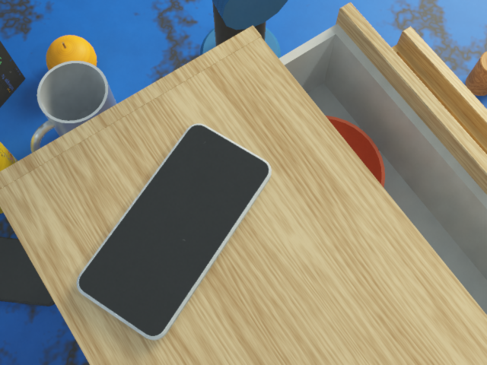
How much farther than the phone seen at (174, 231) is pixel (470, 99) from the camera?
7.9 inches

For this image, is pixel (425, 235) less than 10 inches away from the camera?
No

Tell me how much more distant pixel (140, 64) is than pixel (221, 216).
13.9 inches

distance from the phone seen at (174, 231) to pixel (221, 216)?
1.4 inches

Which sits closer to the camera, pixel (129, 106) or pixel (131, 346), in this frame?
Pixel (131, 346)

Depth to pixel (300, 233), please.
17.0 inches

